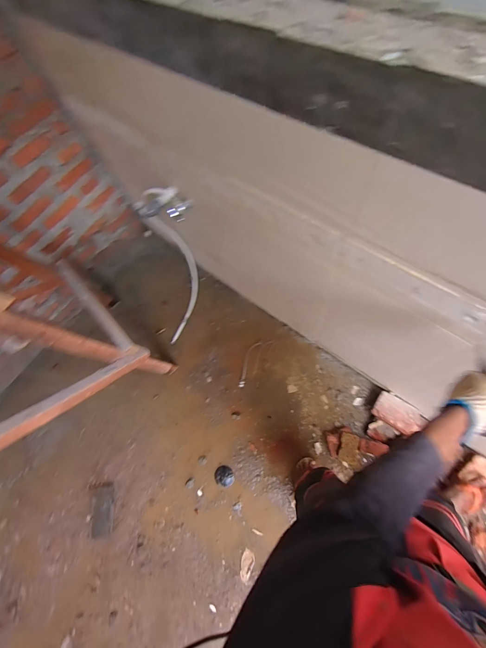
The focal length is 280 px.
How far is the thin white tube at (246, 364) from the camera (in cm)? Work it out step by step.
Opposite edges: (259, 341), (239, 387)
Actual size ≈ 24.8 cm
Size in the image = √((259 − 239)² + (387 − 341)²) = 50 px
Depth = focal length × actual size ÷ size in the image = 280 × 24.8 ÷ 50 = 138.9 cm
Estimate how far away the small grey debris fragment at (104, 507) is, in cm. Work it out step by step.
Opposite edges: (105, 483), (100, 538)
Actual size ≈ 24.3 cm
Size in the image = √((105 − 100)² + (538 − 483)²) = 55 px
Depth = focal length × actual size ÷ size in the image = 280 × 24.3 ÷ 55 = 123.7 cm
